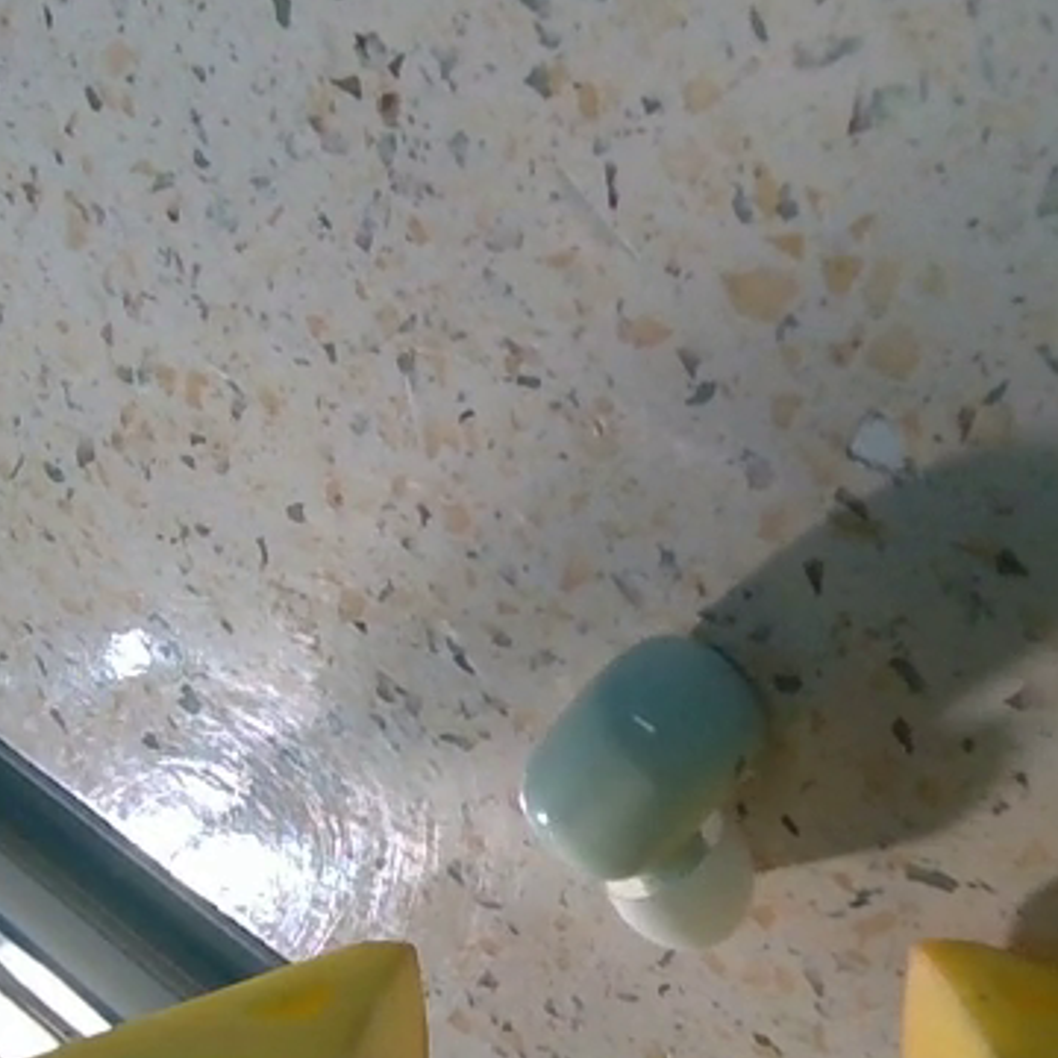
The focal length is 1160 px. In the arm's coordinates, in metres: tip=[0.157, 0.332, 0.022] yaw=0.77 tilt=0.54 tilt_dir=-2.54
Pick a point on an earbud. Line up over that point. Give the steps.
Earbud: at (648, 774)
Going straight down, the gripper lands at: (701, 953)
Gap right in the image ≈ -0.001 m
Gap up in the image ≈ 0.020 m
Image right, in the arm's axes = (cos(yaw), sin(yaw)) = (cos(0.77), sin(0.77)) = (0.718, 0.696)
Image up, in the arm's axes = (-sin(yaw), cos(yaw)) = (-0.696, 0.718)
Move = gap right · image right + gap up · image up = -0.001 · (0.718, 0.696) + 0.020 · (-0.696, 0.718) = (-0.015, 0.014) m
Goal = tip + move = (0.157, 0.332) + (-0.015, 0.014) = (0.142, 0.346) m
Distance to move = √((-0.015)² + 0.014²) = 0.021 m
Lined up before moving (within 0.02 m)? 0.021 ≥ 0.02, so no
